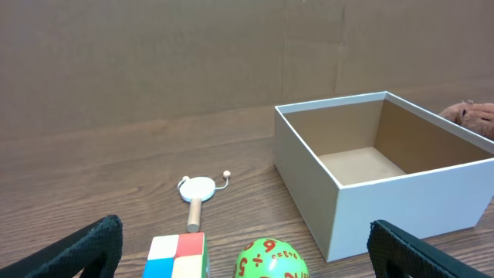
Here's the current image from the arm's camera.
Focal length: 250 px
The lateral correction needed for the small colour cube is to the left.
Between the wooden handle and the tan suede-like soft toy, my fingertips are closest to the wooden handle.
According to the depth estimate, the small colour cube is 22 cm from the camera.
